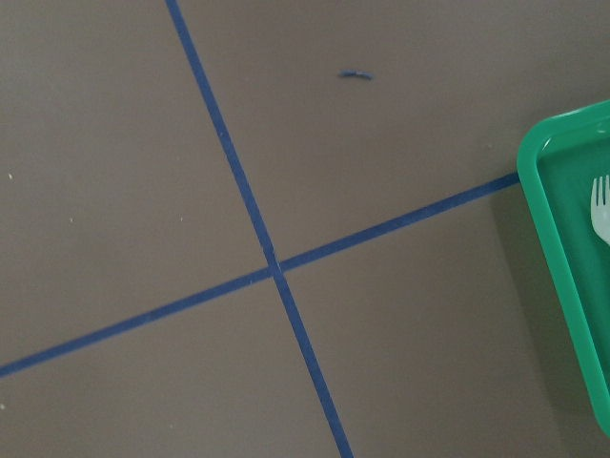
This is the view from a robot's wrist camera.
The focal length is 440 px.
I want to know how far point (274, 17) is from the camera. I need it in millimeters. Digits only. 371
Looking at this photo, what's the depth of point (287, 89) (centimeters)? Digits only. 37.0
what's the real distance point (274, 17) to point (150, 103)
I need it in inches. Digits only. 4.9
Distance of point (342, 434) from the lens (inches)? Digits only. 14.5
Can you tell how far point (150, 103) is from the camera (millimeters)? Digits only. 363
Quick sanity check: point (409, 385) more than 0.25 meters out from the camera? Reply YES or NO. YES
